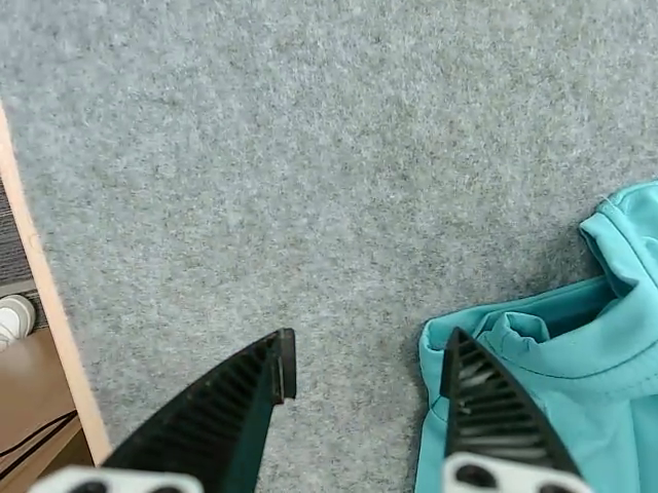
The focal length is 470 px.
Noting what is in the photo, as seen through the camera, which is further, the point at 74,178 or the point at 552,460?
the point at 74,178

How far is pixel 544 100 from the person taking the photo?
0.663 feet

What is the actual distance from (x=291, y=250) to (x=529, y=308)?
111 mm

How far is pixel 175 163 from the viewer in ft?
0.68

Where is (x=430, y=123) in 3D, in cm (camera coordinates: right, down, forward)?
(4.9, -5.1, 20.4)

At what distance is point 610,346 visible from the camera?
165mm

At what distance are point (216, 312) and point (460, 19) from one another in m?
0.17

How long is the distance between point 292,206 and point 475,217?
0.275 feet

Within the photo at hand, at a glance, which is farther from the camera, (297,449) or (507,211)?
(297,449)

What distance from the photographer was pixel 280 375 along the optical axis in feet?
0.39

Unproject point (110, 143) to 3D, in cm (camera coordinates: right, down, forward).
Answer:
(-9.0, -4.3, 20.3)

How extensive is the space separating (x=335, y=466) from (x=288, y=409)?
0.04 meters

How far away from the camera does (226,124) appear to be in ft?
0.66

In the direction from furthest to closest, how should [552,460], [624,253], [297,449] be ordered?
[297,449] → [624,253] → [552,460]

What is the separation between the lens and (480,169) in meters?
0.21

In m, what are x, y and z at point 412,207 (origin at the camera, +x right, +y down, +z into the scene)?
(0.043, -0.016, 0.213)

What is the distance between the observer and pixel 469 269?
220mm

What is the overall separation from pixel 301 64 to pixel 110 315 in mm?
145

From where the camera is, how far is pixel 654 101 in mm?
203

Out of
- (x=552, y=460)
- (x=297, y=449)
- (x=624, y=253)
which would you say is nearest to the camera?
(x=552, y=460)

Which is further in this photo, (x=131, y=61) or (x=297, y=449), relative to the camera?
(x=297, y=449)

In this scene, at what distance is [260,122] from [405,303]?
0.11 meters

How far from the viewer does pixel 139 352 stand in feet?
0.74
